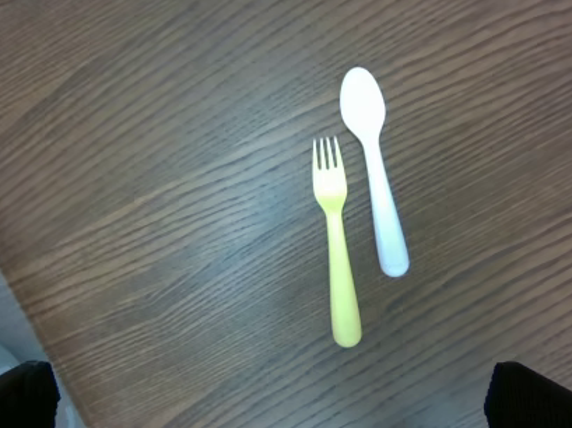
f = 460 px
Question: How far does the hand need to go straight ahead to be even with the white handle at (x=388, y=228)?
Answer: 241 millimetres

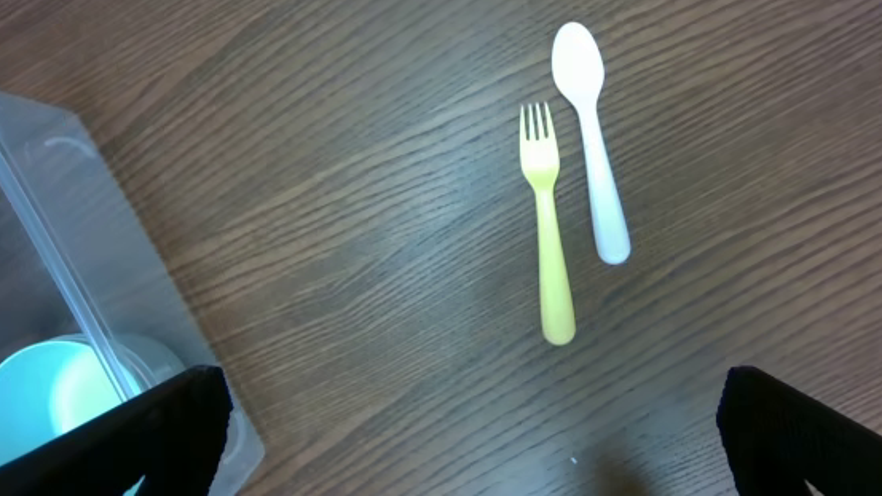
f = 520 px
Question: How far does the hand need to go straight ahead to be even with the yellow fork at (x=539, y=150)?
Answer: 259 millimetres

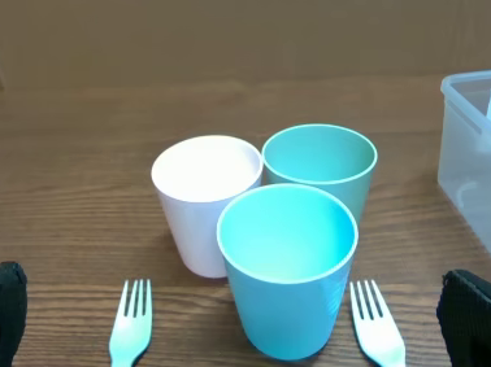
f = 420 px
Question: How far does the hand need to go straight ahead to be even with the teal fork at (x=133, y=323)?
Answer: 121 millimetres

